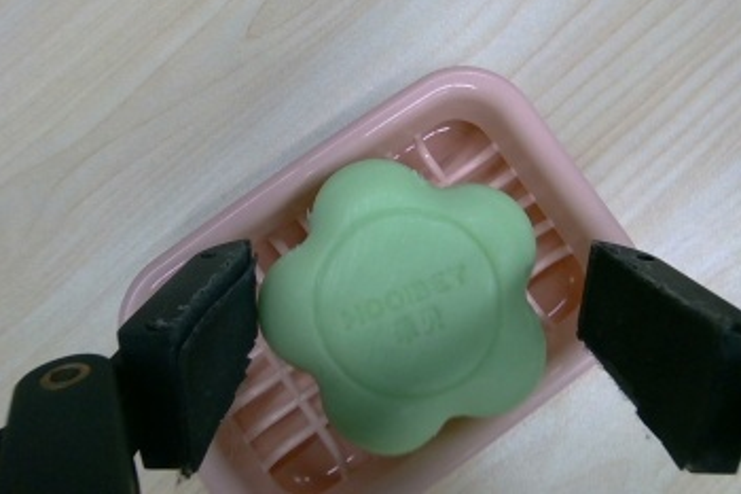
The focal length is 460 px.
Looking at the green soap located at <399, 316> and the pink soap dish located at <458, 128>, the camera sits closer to the green soap.
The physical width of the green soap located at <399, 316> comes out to 5.7 cm.
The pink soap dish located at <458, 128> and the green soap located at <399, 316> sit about 7.1 cm from each other.
